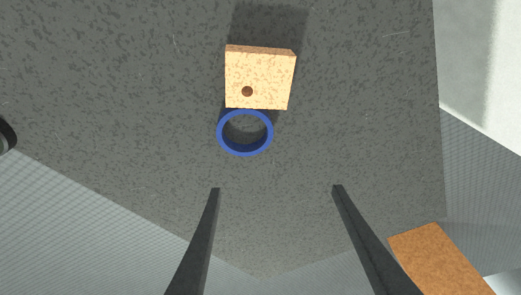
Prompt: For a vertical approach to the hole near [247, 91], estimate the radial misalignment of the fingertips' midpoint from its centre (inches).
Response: 0.7 inches.

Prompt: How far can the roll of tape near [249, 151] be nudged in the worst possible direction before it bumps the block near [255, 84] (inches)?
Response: 0.3 inches.

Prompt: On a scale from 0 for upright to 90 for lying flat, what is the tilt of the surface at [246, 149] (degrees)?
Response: 1°.

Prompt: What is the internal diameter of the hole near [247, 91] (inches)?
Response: 0.6 inches.

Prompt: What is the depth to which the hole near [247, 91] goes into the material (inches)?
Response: 0.7 inches.

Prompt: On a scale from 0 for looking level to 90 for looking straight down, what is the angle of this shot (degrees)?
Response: 52°.

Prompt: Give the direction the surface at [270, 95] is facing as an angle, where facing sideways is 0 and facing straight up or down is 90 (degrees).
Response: 90°.

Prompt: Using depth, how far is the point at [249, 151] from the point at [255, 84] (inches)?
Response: 5.0 inches.

